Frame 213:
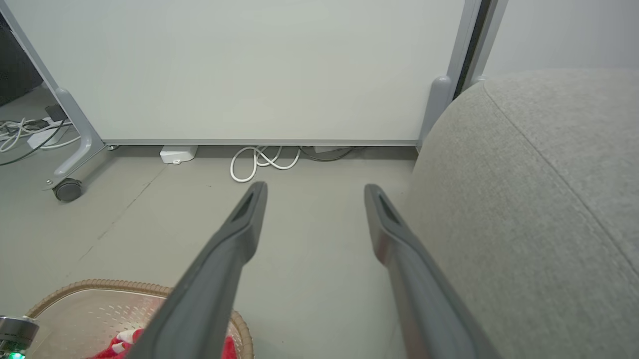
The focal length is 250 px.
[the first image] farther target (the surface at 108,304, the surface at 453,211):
The surface at 108,304.
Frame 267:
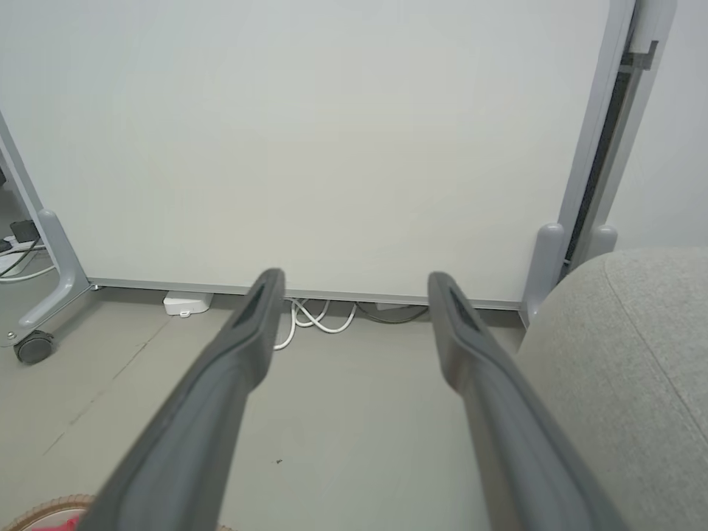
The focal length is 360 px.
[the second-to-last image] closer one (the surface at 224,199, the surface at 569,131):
The surface at 569,131.
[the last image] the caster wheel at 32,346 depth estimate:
685 millimetres.
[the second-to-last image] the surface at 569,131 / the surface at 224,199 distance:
617 millimetres.
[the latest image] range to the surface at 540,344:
342 millimetres.
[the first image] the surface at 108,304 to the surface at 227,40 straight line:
507 millimetres.
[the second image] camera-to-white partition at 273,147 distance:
582 millimetres.
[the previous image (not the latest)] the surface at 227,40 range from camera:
510 millimetres.
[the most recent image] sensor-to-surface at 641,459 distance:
190 millimetres.
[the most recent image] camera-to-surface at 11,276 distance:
974 millimetres.
